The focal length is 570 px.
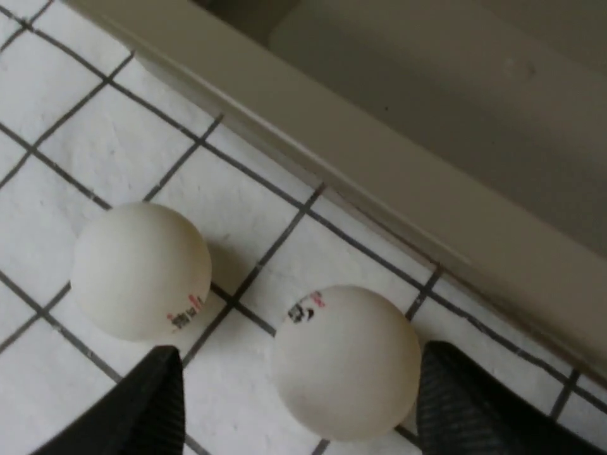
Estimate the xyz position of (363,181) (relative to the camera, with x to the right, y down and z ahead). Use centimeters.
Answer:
(1.1, -0.8, 10.4)

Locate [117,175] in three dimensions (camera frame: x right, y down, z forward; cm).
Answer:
(-6.9, -1.9, 21.2)

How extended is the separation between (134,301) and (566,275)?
0.109 m

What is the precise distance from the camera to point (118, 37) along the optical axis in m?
0.129

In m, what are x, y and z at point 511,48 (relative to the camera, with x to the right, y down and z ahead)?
(0.080, -0.069, 0.226)

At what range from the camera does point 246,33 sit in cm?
23.3

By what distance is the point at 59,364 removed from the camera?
0.598 feet

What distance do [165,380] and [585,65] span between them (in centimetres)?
19.9

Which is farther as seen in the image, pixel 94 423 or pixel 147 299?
pixel 147 299

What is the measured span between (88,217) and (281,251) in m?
0.071

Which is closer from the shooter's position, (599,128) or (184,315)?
(184,315)

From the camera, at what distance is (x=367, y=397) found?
0.474 ft

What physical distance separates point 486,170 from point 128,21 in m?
0.132

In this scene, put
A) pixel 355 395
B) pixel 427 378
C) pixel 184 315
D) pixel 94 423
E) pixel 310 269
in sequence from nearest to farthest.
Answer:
pixel 94 423, pixel 427 378, pixel 355 395, pixel 184 315, pixel 310 269

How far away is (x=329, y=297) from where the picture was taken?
0.154 metres

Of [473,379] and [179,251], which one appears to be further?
[179,251]

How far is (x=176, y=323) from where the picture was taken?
164mm

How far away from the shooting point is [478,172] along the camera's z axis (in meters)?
0.204

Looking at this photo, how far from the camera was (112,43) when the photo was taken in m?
0.239

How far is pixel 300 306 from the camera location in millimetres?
156

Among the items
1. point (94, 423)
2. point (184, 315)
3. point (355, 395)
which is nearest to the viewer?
point (94, 423)

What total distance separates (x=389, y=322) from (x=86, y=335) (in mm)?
101
